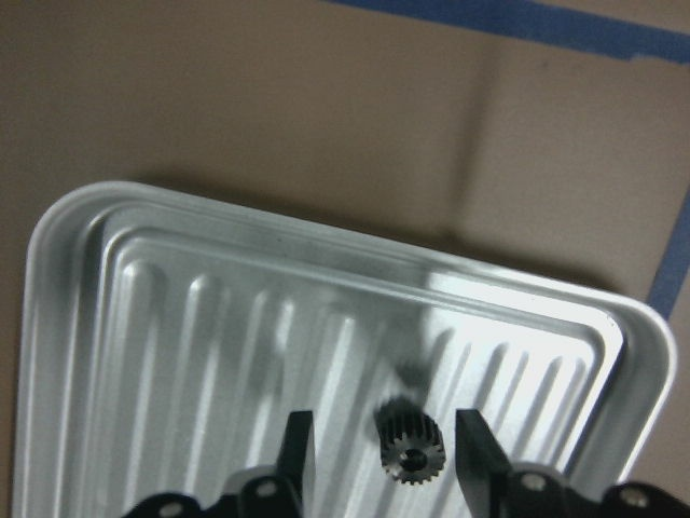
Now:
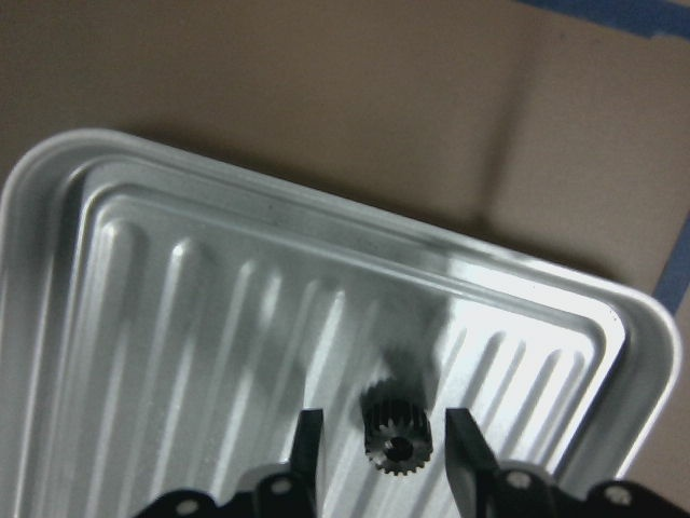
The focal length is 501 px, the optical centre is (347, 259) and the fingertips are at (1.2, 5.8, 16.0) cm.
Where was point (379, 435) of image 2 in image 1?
[394, 448]
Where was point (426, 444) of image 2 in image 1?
[439, 453]
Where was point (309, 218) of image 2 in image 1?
[317, 248]
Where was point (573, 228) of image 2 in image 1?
[566, 242]
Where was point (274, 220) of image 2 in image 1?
[283, 252]
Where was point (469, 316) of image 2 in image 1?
[472, 330]
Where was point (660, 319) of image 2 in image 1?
[654, 324]
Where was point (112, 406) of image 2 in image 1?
[140, 435]
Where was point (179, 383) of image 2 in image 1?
[202, 410]
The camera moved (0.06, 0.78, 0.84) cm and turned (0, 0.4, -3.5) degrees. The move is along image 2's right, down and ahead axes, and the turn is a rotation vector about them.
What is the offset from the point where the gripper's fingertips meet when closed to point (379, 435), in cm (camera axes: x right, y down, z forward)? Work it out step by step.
In image 1: (394, 448)
Lens distortion: small
Corrected for the turn = (394, 448) rotated by (0, -0.4, 3.5) degrees = (379, 450)
Disparity in y = 450 - 435 = 15 px
Pixels from centre = 450 - 259 = 191 px
Depth = (focal length * move down - pixels from centre * move ahead) / disparity = (501 * 0.78 - 191 * 0.84) / 15 = (390.78 - 160.44) / 15 = 230.34 / 15 = 15.4 cm
Right of the camera = (x - centre x) * depth / focal length = (379 - 347) * 15.4 / 501 = 1.0 cm
Down from the camera = (y - centre y) * depth / focal length = (435 - 259) * 15.4 / 501 = 5.4 cm
Offset = (right, down, depth) - fingertips = (1.0, 5.4, 15.4) - (1.2, 5.8, 16.0) = (-0.2, -0.4, -0.6) cm
Would closing now pinch that exact spot? yes
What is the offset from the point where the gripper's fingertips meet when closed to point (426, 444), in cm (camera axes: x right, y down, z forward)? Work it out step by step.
In image 1: (439, 453)
Lens distortion: small
Corrected for the turn = (439, 453) rotated by (0, -0.4, 3.5) degrees = (423, 458)
Disparity in y = 458 - 444 = 14 px
Pixels from centre = 458 - 259 = 199 px
Depth = (focal length * move down - pixels from centre * move ahead) / disparity = (501 * 0.78 - 199 * 0.84) / 14 = (390.78 - 167.16) / 14 = 223.62 / 14 = 16.0 cm
Right of the camera = (x - centre x) * depth / focal length = (426 - 347) * 16.0 / 501 = 2.5 cm
Down from the camera = (y - centre y) * depth / focal length = (444 - 259) * 16.0 / 501 = 5.9 cm
Offset = (right, down, depth) - fingertips = (2.5, 5.9, 16.0) - (1.2, 5.8, 16.0) = (1.3, 0.1, 0.0) cm
Would closing now pinch that exact spot? yes
